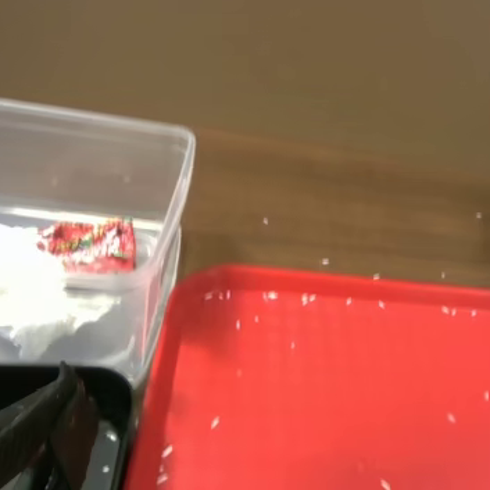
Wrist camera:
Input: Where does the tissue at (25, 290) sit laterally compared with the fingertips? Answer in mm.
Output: 145 millimetres to the left, roughly.
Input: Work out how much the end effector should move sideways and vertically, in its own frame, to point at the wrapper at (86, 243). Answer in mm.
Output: It's 176 millimetres to the left and 84 millimetres down in the gripper's frame.
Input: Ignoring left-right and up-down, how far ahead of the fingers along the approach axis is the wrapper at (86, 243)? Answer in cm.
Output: Approximately 24.4 centimetres.
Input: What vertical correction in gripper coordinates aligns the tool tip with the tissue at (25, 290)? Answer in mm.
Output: In gripper coordinates, the vertical correction needed to align with the tissue at (25, 290) is 50 millimetres down.
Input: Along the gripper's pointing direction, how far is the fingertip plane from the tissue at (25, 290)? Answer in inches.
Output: 4.8 inches or so.
